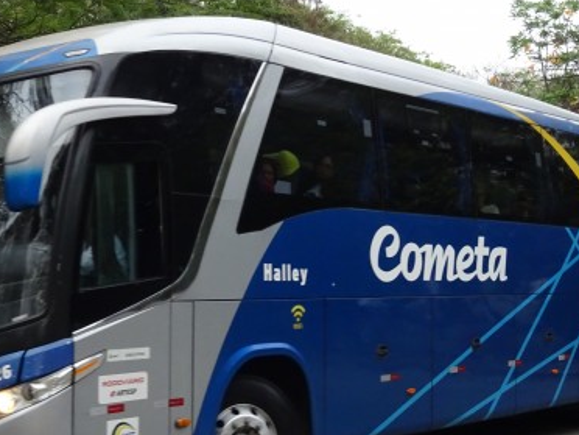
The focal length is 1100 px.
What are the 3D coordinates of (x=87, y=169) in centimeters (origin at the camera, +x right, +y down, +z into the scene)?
(-133, -32, 725)

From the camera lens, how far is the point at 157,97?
7774mm

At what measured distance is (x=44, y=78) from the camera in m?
7.66

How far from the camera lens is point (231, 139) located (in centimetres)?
829

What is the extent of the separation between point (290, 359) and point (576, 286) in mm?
5057

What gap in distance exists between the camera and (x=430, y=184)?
34.0 feet

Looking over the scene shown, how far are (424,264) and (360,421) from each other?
168cm

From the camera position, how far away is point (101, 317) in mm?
7228

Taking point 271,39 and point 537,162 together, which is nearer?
point 271,39

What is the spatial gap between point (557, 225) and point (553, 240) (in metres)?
0.22

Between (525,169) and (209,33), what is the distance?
4.81 metres

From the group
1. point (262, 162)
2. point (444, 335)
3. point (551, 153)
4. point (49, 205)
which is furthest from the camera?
point (551, 153)

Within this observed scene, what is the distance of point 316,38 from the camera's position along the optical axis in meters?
9.45

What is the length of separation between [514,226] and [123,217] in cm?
531

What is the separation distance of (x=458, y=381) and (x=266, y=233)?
10.1 ft

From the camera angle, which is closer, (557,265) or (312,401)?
(312,401)

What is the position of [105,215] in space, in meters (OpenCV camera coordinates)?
(-1.24, -0.01, 7.38)

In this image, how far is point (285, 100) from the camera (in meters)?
8.81

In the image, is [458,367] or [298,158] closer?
[298,158]

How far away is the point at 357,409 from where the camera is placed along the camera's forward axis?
929 cm

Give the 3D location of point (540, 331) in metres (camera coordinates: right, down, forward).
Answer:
(2.68, 1.22, 11.86)

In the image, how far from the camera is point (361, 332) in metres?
9.40

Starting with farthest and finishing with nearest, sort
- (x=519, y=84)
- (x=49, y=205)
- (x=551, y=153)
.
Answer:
1. (x=519, y=84)
2. (x=551, y=153)
3. (x=49, y=205)
